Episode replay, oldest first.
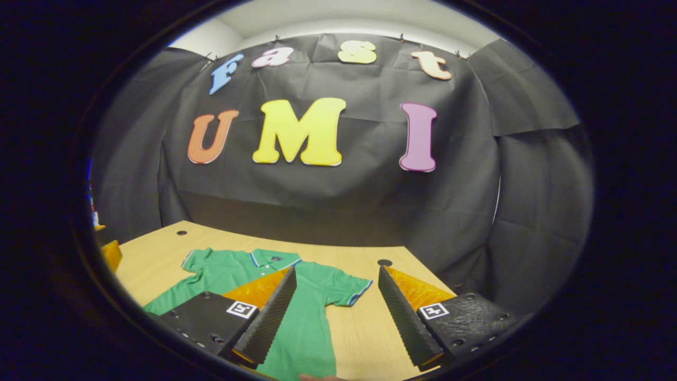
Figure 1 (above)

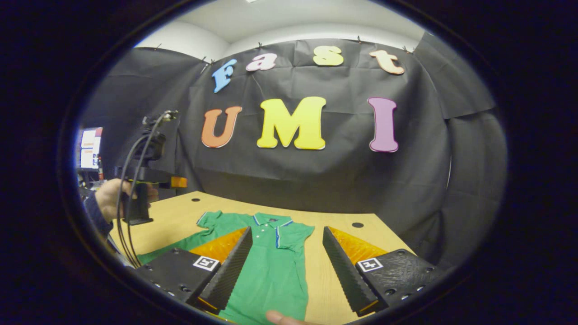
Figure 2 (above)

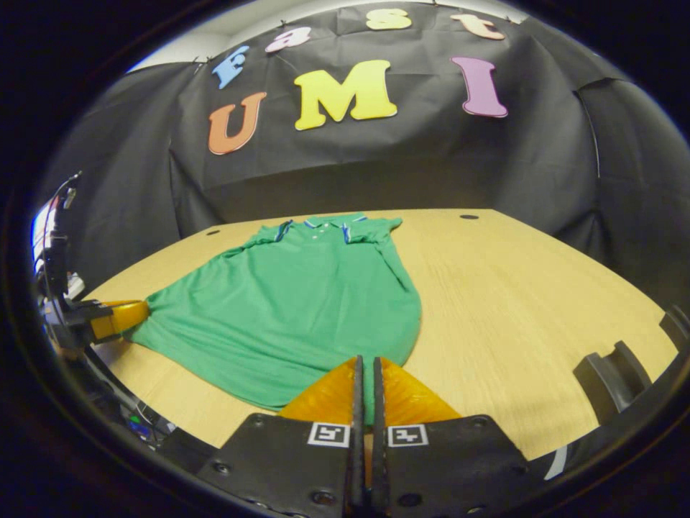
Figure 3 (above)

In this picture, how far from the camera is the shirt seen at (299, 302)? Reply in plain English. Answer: About 27.0 cm from the camera.
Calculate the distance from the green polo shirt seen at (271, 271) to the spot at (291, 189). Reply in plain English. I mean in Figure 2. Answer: Roughly 46.5 cm in a straight line.
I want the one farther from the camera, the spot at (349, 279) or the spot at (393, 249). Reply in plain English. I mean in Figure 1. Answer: Probably the spot at (393, 249).
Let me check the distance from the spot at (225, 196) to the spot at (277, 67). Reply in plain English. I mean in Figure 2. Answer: They're about 98.2 cm apart.
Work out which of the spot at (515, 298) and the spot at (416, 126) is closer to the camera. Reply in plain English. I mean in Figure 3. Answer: I'd say the spot at (515, 298).
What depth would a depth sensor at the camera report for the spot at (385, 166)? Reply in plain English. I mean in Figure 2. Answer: It's roughly 57.5 cm from the lens.
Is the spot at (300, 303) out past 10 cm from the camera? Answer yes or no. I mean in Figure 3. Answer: yes
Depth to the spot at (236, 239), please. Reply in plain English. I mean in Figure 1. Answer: Roughly 57.7 cm from the viewpoint.
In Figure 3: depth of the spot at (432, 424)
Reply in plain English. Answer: Around 6.0 cm.
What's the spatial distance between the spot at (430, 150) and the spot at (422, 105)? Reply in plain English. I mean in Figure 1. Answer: Roughly 22.5 cm.
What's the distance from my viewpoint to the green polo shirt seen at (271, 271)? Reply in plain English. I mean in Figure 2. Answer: 27.4 cm from the camera.
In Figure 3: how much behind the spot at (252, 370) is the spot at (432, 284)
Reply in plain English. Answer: The spot at (432, 284) is farther by 10.7 cm.
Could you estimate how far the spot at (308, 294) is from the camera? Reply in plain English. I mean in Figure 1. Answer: About 33.8 cm from the camera.
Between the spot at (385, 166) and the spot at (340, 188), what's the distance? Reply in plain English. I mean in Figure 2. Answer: It comes to 25.2 cm.
